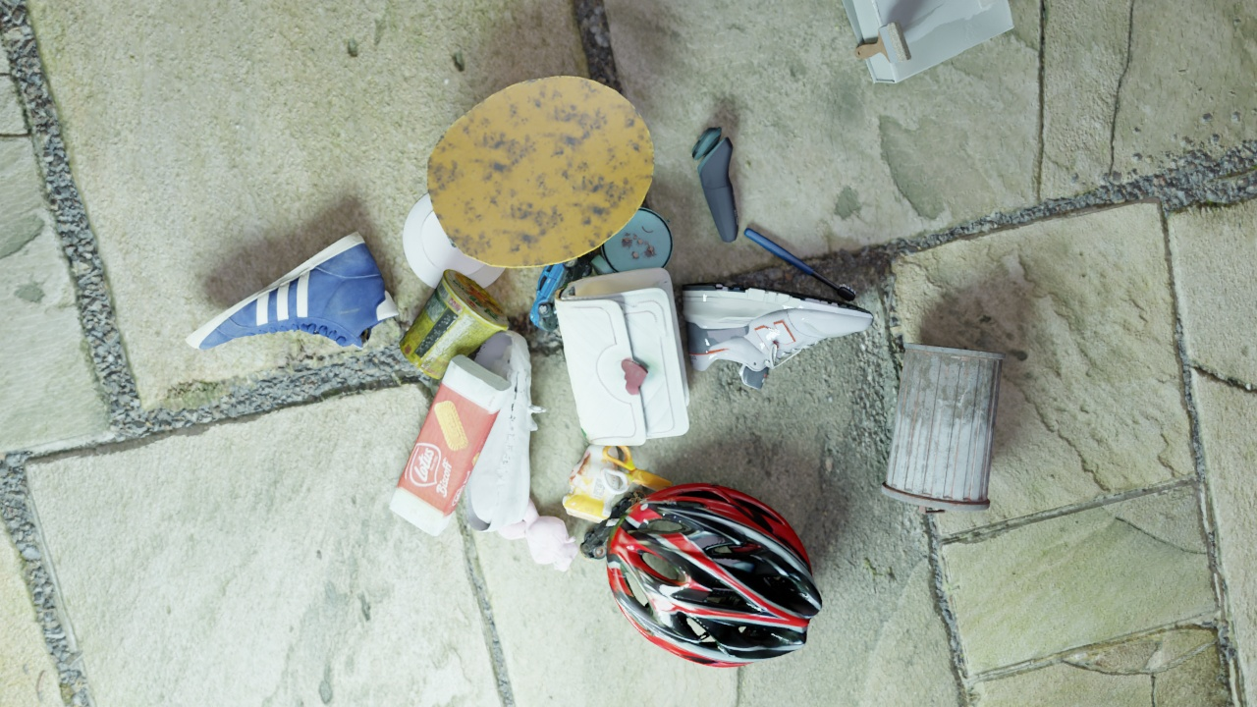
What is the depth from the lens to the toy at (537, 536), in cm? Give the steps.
Edge pixels: (511, 524), (569, 569)
Physical span parallel to the image plane ≈ 9.3 cm
Apparent span = sqrt((569 - 511)^2 + (569 - 524)^2) = 73 px
Focal length ≈ 900 px
Distance from the camera = focal length * physical span / apparent span = 900 * 9.3 / 73 = 114.7 cm
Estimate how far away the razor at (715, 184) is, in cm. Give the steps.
Edge pixels: (715, 127), (723, 241)
Physical span parallel to the image plane ≈ 14.3 cm
Apparent span = sqrt((723 - 715)^2 + (241 - 127)^2) = 114 px
Distance from the camera = focal length * physical span / apparent span = 900 * 14.3 / 114 = 112.9 cm
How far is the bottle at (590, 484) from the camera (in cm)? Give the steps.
Edge pixels: (604, 446), (564, 508)
Physical span parallel to the image plane ≈ 9.3 cm
Apparent span = sqrt((604 - 564)^2 + (508 - 446)^2) = 74 px
Distance from the camera = focal length * physical span / apparent span = 900 * 9.3 / 74 = 113.1 cm
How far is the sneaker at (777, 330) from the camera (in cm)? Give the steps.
Edge pixels: (682, 294), (872, 321)
Physical span parallel to the image plane ≈ 24.2 cm
Apparent span = sqrt((872 - 682)^2 + (321 - 294)^2) = 192 px
Distance from the camera = focal length * physical span / apparent span = 900 * 24.2 / 192 = 113.4 cm
